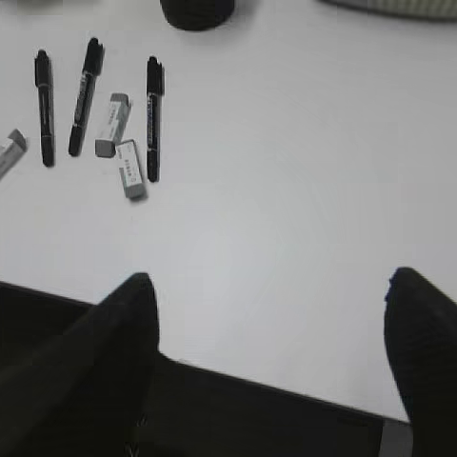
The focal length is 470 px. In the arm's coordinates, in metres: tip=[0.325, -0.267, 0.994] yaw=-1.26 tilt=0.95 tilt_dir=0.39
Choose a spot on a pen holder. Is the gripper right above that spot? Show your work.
Pen holder: at (188, 14)
Where the gripper would land: (303, 410)
Error right in the image ≈ -0.094 m
Error up in the image ≈ 0.358 m
Image right, in the arm's axes = (cos(yaw), sin(yaw)) = (cos(-1.26), sin(-1.26)) = (0.306, -0.952)
Image up, in the arm's axes = (-sin(yaw), cos(yaw)) = (0.952, 0.306)
Move = error right × image right + error up × image up = -0.094 × (0.306, -0.952) + 0.358 × (0.952, 0.306) = (0.312, 0.199) m
Goal = tip + move = (0.325, -0.267) + (0.312, 0.199) = (0.637, -0.068) m
Length of the move = √(0.312² + 0.199²) = 0.370 m
Lined up (within 0.02 m)? 0.370 ≥ 0.02, so no
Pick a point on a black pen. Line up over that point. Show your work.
Black pen: at (90, 71)
Where the gripper would land: (303, 410)
Error right in the image ≈ -0.184 m
Error up in the image ≈ 0.299 m
Image right, in the arm's axes = (cos(yaw), sin(yaw)) = (cos(-1.26), sin(-1.26)) = (0.306, -0.952)
Image up, in the arm's axes = (-sin(yaw), cos(yaw)) = (0.952, 0.306)
Move = error right × image right + error up × image up = -0.184 × (0.306, -0.952) + 0.299 × (0.952, 0.306) = (0.228, 0.267) m
Goal = tip + move = (0.325, -0.267) + (0.228, 0.267) = (0.553, 0.000) m
Length of the move = √(0.228² + 0.267²) = 0.351 m
Already lined up (within 0.02 m)? 0.351 ≥ 0.02, so no
